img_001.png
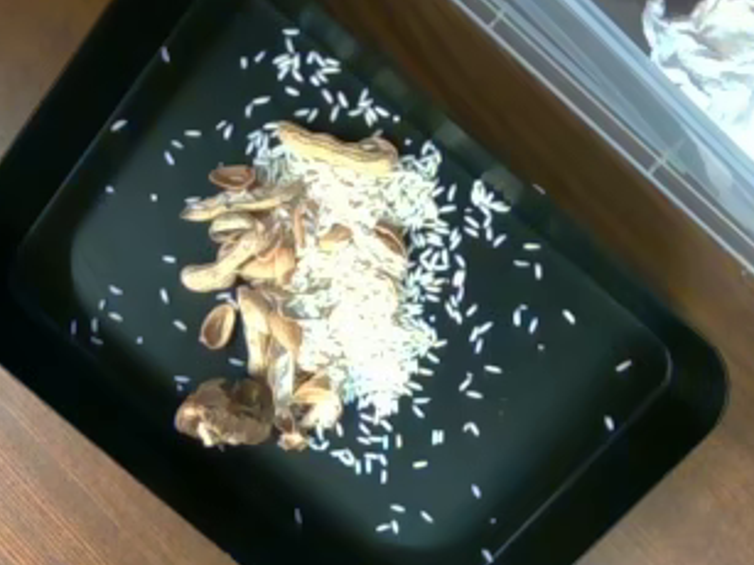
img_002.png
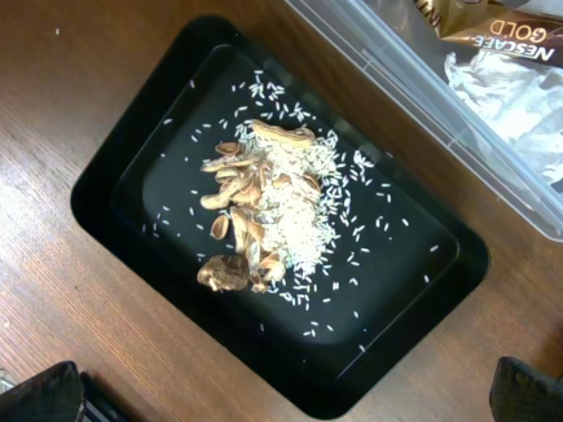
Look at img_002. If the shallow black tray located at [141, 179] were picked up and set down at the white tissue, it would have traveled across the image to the right.
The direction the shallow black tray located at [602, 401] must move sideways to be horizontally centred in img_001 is left.
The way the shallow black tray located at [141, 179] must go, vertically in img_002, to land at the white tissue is up.
